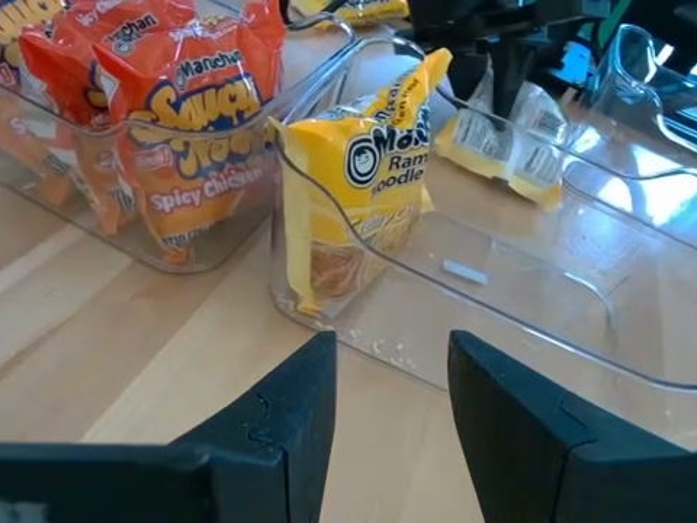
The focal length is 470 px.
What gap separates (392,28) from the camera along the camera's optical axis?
582mm

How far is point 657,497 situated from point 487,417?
38 millimetres

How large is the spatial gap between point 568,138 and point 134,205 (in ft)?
1.497

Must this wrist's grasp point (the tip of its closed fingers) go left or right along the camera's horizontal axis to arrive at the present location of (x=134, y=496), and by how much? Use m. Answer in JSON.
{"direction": "left", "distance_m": 0.026}

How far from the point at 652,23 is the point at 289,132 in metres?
0.992

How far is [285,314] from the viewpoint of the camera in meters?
0.270

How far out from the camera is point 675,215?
1.534 feet

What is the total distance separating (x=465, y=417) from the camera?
0.092 metres

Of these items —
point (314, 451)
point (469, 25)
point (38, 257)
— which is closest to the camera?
point (314, 451)

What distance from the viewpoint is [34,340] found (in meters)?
0.222

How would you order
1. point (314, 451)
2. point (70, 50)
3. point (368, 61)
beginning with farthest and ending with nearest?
point (368, 61) > point (70, 50) > point (314, 451)

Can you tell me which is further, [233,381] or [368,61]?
[368,61]

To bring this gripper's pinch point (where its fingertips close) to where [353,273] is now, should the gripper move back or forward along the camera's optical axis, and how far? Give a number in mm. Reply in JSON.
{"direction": "forward", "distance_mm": 149}

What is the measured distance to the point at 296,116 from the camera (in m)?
0.228

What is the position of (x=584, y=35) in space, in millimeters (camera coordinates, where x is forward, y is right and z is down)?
(584, 294, -281)

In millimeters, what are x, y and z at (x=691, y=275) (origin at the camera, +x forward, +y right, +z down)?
(407, 300, 12)

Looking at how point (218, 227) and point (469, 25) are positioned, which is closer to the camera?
point (218, 227)

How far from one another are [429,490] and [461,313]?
117mm

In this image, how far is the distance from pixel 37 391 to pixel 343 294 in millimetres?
155

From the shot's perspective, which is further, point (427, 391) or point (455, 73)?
point (455, 73)

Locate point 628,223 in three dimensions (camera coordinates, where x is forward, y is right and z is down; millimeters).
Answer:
(435, 260, -36)

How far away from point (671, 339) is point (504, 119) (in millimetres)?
218

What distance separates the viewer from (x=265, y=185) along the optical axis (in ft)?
0.924

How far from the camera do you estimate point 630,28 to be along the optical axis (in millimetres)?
485

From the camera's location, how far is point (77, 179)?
0.252 m

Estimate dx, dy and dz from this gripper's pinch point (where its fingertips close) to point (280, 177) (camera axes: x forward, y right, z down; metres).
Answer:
(0.103, -0.040, -0.058)

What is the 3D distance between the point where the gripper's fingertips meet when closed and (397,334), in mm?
175
